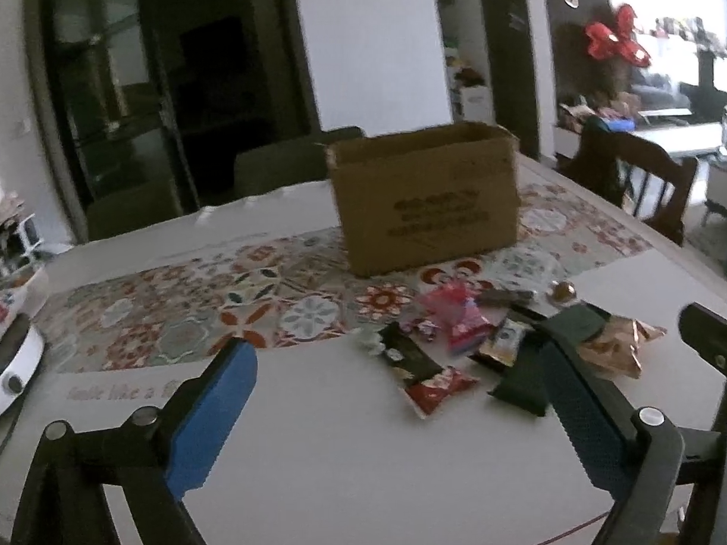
For the brown cardboard box seen at (429,196), is its width over 17 inches? (Y/N)
N
